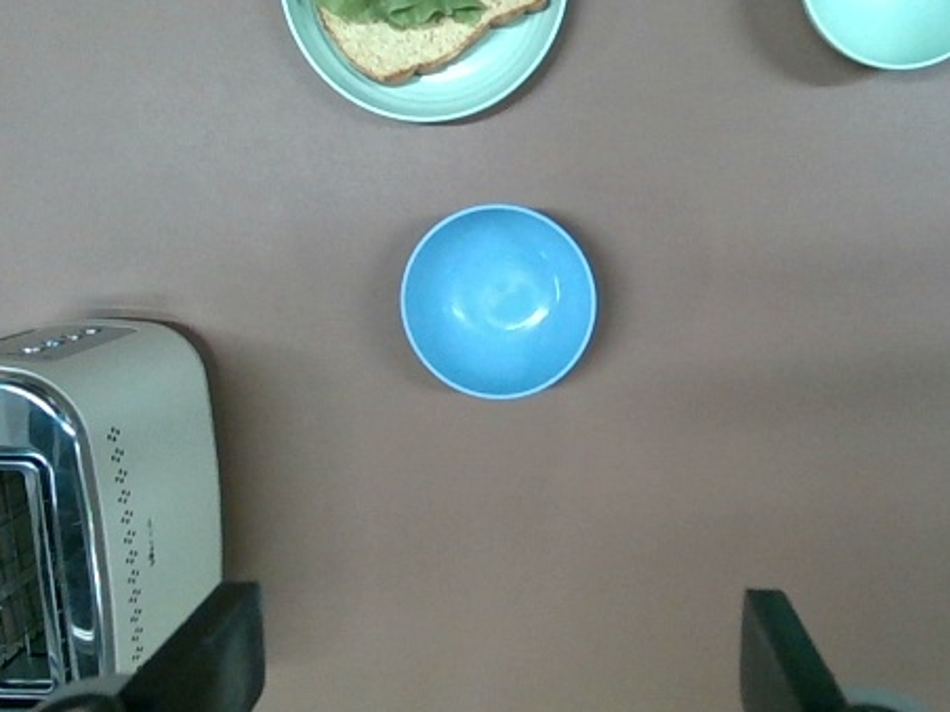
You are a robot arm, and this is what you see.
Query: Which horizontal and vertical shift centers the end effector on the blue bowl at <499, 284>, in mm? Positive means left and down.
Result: (32, -54)
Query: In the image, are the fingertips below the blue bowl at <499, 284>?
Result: yes
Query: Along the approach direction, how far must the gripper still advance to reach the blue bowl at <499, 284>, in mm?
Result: 443
